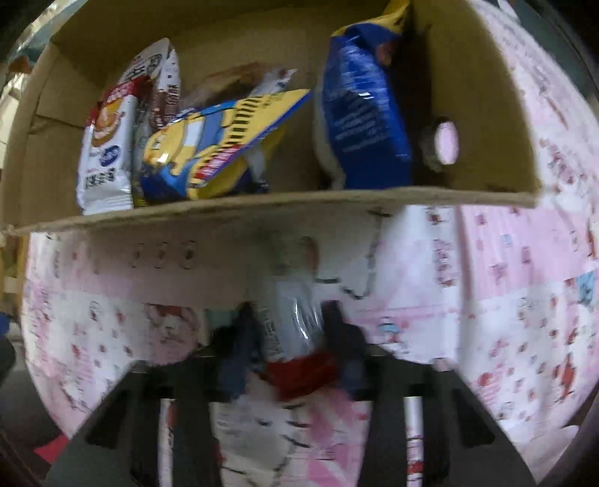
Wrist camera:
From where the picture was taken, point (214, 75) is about 125 mm away.
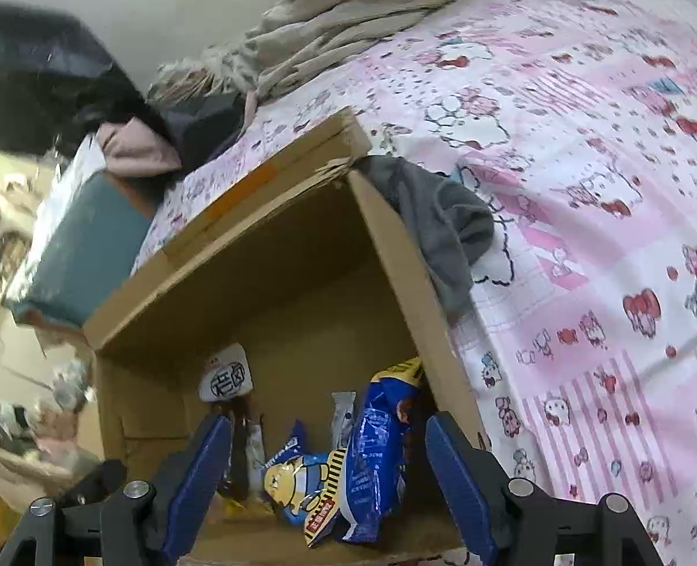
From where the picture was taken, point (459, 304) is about 243 mm away.
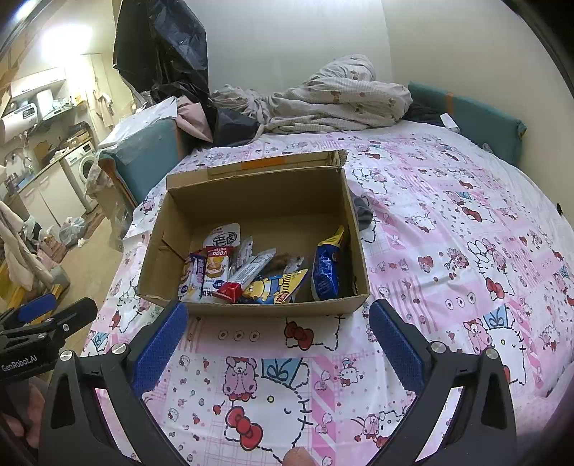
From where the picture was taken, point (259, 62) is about 1257 mm away.
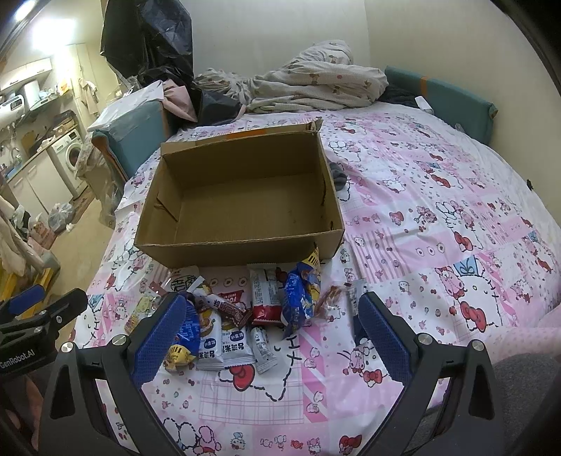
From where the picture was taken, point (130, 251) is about 378 mm away.
